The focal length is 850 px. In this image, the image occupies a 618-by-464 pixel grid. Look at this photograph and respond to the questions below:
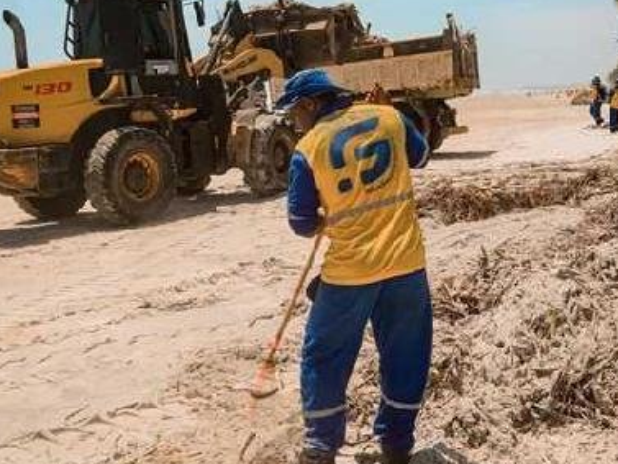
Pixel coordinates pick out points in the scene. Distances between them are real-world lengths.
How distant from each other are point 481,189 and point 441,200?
1.55 ft

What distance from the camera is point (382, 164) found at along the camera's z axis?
3599 mm

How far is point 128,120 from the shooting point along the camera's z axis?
34.9ft

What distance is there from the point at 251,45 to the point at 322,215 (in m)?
11.4

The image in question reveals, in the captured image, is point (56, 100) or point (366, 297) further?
point (56, 100)

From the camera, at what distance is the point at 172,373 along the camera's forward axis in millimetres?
5130

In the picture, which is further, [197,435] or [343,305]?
[197,435]

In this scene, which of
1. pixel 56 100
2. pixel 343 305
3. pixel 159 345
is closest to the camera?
pixel 343 305

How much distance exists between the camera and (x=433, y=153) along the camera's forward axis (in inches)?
694

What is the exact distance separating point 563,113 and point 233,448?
102 ft

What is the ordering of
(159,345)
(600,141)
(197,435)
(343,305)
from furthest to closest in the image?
(600,141) > (159,345) > (197,435) > (343,305)

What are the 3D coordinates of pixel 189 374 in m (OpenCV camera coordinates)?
(-0.71, 0.85, 5.07)

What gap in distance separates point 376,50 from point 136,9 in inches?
246

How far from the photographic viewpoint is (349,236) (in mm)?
3578

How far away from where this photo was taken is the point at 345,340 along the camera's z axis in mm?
3596

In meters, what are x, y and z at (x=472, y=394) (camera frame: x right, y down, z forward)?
(0.81, 0.80, 4.25)

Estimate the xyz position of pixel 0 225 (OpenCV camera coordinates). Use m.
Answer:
(-4.13, -0.09, 11.39)

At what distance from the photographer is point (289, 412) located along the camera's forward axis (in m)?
4.48

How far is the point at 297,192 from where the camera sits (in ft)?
11.8

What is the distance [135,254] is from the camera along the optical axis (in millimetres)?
8505

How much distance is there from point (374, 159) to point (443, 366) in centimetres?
148

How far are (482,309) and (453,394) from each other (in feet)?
3.12

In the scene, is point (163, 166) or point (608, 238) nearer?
point (608, 238)
